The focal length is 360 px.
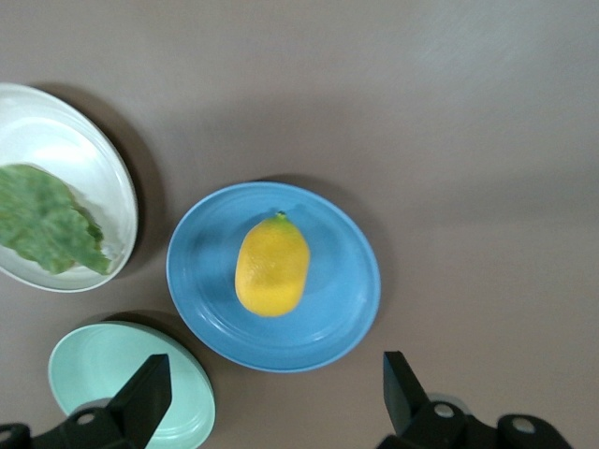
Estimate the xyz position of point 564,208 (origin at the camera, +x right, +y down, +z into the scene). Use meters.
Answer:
(0.221, -0.015, 0.301)

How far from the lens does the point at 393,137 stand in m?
0.30

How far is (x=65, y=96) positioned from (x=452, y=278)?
0.40 meters

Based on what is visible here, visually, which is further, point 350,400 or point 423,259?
point 350,400

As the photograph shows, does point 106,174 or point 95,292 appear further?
point 95,292

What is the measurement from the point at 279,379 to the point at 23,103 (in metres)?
0.38

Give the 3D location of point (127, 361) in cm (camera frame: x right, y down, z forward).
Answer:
(-20.3, 15.8, 41.9)

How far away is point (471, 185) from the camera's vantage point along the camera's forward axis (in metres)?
0.31

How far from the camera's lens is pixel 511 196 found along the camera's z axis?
305 millimetres

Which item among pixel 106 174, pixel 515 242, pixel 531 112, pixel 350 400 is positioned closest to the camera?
pixel 531 112

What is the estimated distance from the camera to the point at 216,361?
41.7 centimetres

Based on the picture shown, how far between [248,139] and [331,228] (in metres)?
0.11

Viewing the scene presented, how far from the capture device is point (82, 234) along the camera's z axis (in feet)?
1.20

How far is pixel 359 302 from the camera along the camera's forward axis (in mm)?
340

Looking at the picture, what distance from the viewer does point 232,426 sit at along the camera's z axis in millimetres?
451

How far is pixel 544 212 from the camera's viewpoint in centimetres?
30.5

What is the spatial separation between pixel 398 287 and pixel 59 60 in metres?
0.38

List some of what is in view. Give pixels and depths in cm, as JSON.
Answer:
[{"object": "lemon", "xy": [273, 266], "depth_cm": 28.4}]
